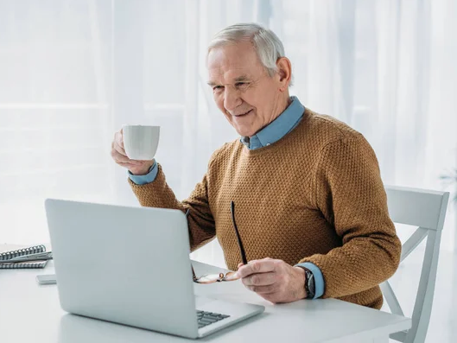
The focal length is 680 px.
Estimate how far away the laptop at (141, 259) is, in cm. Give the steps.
Edge pixels: (57, 286), (262, 306)
Physical span ≈ 32.5 cm
Apparent span = √((262 - 57)² + (306 - 286)²) = 206 px
Depth = focal length · physical span / apparent span = 680 · 32.5 / 206 = 107.3 cm
